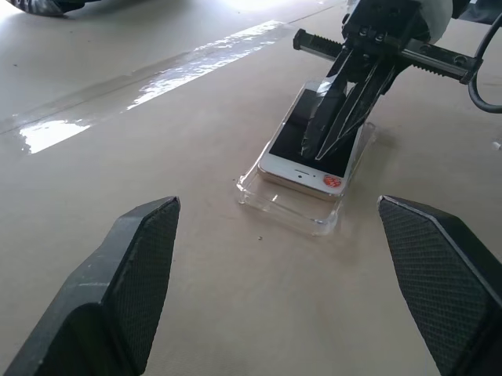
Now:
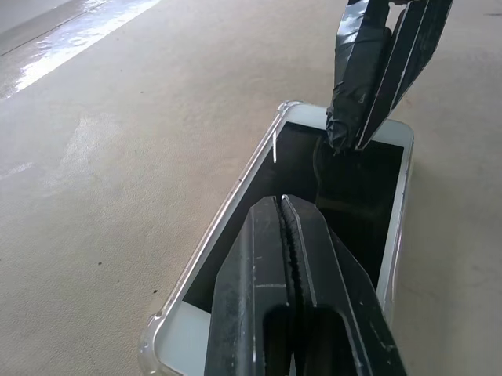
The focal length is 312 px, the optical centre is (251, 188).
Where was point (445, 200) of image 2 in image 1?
[400, 175]
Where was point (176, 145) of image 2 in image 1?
[246, 128]
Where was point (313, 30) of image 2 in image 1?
hidden
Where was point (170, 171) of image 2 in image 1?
[242, 139]
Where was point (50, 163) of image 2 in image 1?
[178, 125]
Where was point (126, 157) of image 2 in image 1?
[219, 129]
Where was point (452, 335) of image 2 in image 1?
[381, 227]
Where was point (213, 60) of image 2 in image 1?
[275, 91]
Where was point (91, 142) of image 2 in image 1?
[200, 119]
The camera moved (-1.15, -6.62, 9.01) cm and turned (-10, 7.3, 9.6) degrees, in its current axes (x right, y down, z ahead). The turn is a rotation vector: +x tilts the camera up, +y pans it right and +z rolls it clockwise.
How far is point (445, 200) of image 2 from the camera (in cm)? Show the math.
In image 1: (400, 175)
Lens distortion: small
Corrected for the turn = (400, 175) rotated by (10, -7.3, -9.6) degrees = (349, 101)
Disparity in y = 101 - 200 = -99 px
Pixels from centre = 101 - 188 = -87 px
Depth = (focal length · move down - pixels from centre · move ahead) / disparity = (312 · (-6.62) - (-87) · 9.01) / (-99) = (-2065.44 - (-783.87)) / (-99) = -1281.57 / (-99) = 12.9 cm
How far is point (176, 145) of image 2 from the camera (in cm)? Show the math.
In image 1: (246, 128)
Lens distortion: small
Corrected for the turn = (246, 128) rotated by (10, -7.3, -9.6) degrees = (189, 73)
Disparity in y = 73 - 145 = -72 px
Pixels from centre = 73 - 188 = -115 px
Depth = (focal length · move down - pixels from centre · move ahead) / disparity = (312 · (-6.62) - (-115) · 9.01) / (-72) = (-2065.44 - (-1036.15)) / (-72) = -1029.29 / (-72) = 14.3 cm
